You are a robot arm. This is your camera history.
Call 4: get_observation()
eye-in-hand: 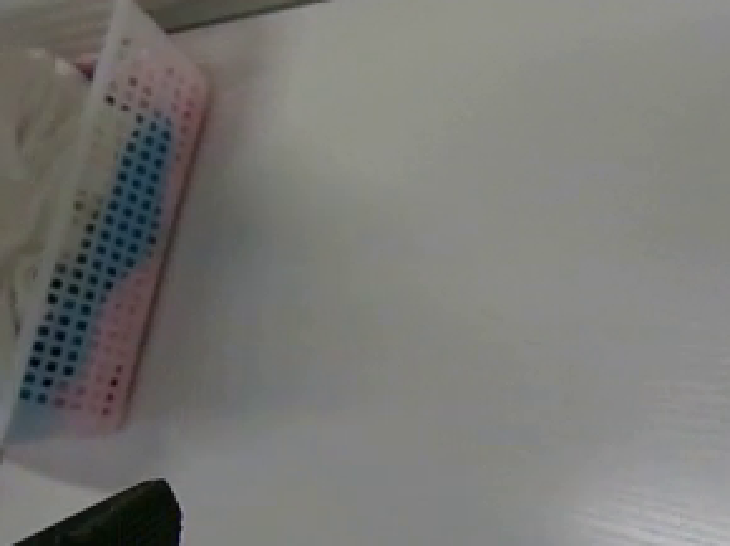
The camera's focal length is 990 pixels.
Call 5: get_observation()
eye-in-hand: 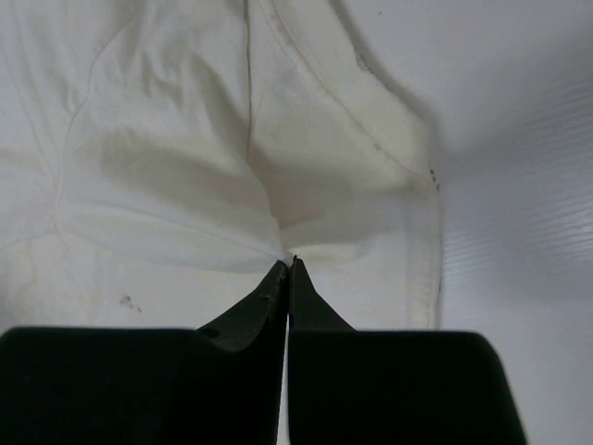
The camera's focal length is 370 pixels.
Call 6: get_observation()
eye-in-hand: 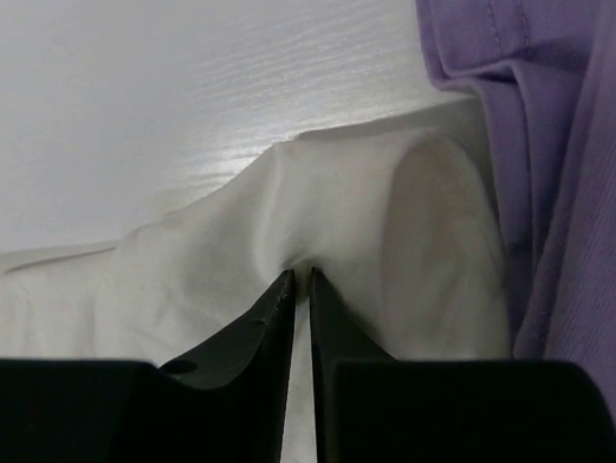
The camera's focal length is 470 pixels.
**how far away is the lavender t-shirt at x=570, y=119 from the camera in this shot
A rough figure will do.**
8cm.

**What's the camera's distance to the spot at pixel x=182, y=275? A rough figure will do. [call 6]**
16cm.

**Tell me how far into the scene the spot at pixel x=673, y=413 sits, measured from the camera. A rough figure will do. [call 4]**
43cm.

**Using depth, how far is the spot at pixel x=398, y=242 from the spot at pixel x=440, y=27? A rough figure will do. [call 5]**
10cm.

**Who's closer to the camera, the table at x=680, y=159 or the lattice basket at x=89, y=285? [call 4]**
The table.

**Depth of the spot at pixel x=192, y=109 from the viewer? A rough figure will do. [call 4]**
75cm.

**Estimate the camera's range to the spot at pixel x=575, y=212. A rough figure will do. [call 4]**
50cm.

